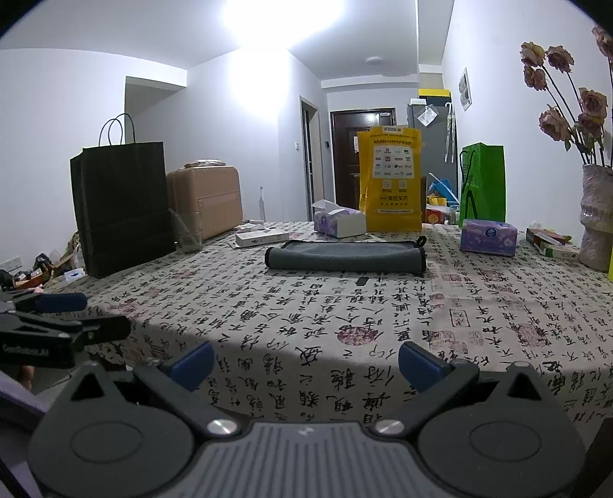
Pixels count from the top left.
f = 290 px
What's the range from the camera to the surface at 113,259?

22.8 inches

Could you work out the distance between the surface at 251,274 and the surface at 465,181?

27.1 inches

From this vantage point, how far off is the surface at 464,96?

74.5 inches

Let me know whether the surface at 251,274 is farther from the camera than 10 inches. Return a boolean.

true

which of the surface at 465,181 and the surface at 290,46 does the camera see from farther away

the surface at 290,46

